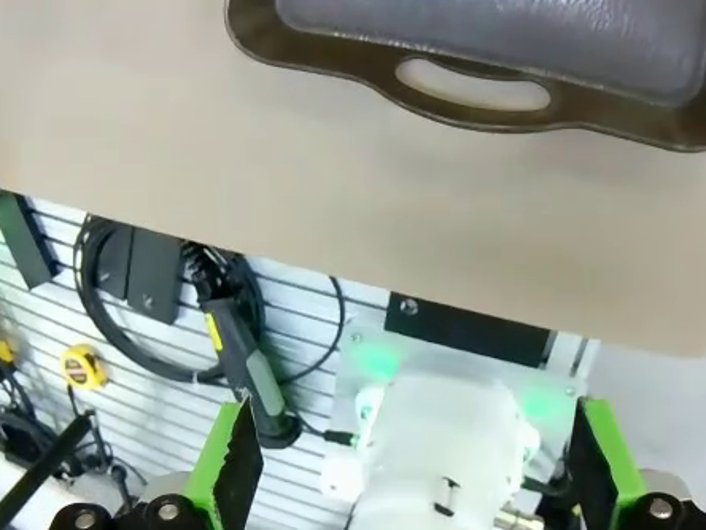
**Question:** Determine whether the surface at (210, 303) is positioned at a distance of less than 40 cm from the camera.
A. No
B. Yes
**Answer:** A

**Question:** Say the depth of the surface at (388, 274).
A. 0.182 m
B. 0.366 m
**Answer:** B

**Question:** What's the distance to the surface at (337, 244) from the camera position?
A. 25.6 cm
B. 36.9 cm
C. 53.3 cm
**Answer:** B

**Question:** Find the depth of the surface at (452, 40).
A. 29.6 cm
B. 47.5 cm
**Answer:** A

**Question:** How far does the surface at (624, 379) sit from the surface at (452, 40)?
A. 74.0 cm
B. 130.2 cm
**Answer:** B

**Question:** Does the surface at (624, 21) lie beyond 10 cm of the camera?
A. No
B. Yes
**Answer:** B

